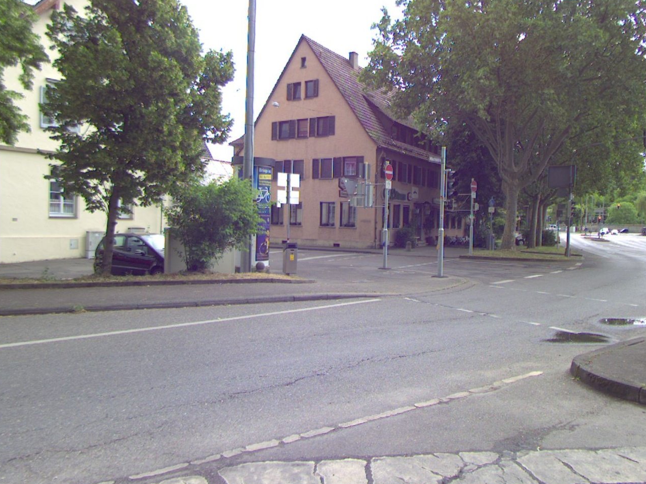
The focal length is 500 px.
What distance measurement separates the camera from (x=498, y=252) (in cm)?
2623

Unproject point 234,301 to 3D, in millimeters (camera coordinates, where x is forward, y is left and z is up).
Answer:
(9306, 1654, -1070)

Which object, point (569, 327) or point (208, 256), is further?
point (208, 256)

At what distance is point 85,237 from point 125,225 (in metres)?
2.17

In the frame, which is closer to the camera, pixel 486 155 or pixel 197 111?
pixel 197 111

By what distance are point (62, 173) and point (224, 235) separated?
12.5 ft

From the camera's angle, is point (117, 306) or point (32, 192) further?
point (32, 192)

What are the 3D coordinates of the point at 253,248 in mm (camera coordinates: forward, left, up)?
(18284, 2541, -213)

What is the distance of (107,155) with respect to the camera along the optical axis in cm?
976

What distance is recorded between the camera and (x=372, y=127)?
3358 centimetres

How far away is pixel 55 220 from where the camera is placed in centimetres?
2204

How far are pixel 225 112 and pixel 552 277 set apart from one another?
37.2ft

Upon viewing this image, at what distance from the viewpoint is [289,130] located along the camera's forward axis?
117 feet

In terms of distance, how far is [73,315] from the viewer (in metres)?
7.59

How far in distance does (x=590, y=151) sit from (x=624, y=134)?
818 centimetres

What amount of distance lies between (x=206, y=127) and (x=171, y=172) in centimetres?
130

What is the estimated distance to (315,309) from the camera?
29.1 ft

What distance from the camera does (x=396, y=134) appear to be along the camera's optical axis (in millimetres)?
36766

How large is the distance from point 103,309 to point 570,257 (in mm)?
24956

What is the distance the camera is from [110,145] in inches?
404

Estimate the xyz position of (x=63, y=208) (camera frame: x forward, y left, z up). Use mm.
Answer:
(22494, 11760, 1451)

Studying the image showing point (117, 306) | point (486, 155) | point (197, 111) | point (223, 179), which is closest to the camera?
point (117, 306)

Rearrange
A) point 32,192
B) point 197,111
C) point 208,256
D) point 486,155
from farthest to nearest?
point 486,155
point 32,192
point 208,256
point 197,111
